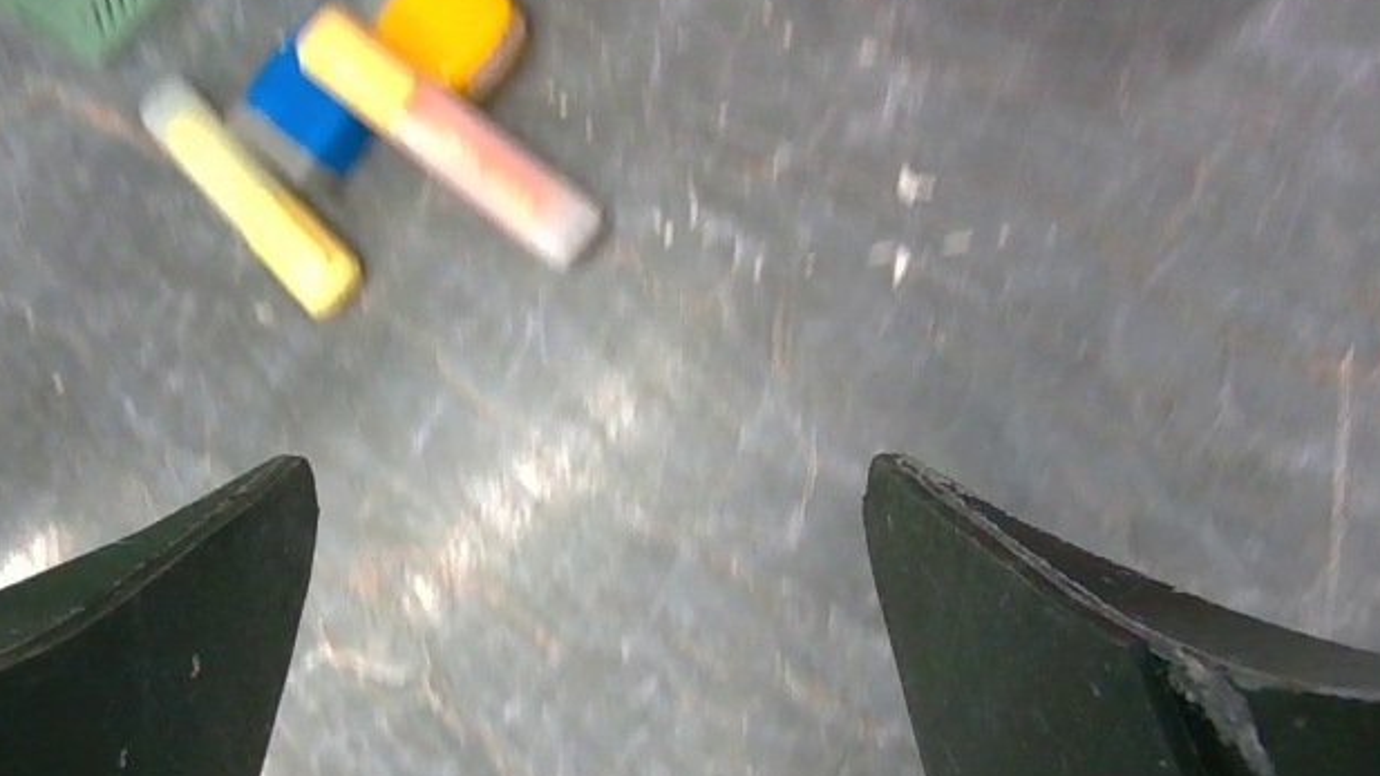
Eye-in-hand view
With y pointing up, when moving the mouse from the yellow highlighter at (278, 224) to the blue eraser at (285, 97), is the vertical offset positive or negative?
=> positive
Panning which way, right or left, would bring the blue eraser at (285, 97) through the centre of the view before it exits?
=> left
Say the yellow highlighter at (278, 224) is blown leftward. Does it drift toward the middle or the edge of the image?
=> the edge
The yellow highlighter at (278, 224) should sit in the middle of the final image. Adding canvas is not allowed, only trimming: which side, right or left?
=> right
